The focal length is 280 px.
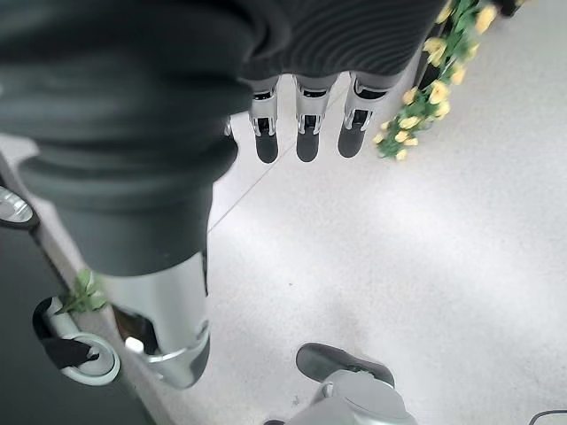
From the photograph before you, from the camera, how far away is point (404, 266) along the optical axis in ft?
1.942

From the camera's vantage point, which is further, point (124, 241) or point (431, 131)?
point (431, 131)

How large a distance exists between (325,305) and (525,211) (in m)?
0.440

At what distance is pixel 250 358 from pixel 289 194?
1.263ft

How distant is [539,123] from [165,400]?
99.8 cm

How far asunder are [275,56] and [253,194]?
2.064ft

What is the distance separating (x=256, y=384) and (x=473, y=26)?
70.8 cm

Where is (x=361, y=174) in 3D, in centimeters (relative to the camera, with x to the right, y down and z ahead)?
(21.1, -11.9, 65.1)

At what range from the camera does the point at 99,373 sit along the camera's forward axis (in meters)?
0.585

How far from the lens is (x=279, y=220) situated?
2.211 ft

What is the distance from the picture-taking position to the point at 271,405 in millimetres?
590

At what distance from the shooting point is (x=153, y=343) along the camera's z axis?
7.7cm

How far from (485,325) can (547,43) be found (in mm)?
622

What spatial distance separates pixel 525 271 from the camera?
54.1 centimetres

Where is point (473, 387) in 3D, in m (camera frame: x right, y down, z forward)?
(0.384, 0.305, 0.529)

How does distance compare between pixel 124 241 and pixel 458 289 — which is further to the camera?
pixel 458 289

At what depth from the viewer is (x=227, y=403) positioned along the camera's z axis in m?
0.605

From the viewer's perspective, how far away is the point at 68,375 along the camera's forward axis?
20.82 inches

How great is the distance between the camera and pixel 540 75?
0.588 m

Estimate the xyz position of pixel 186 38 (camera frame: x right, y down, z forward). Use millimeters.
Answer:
(-14, -31, 46)

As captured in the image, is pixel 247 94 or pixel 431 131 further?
pixel 431 131
